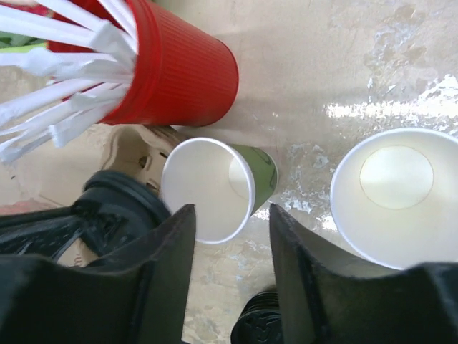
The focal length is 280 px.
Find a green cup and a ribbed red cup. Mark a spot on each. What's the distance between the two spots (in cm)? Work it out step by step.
Green cup: pixel (227, 179), depth ≈ 34.0 cm
Ribbed red cup: pixel (184, 84), depth ≈ 24.1 cm
Gap in the image plane ≈ 9.0 cm
Depth gap = 34.0 − 24.1 = 9.9 cm
Total distance = √(gap in the image plane² + depth gap²) = √(9.0² + 9.9²) = 13.4 cm
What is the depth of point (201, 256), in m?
0.38
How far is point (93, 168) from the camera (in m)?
0.46
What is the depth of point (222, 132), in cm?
34.1
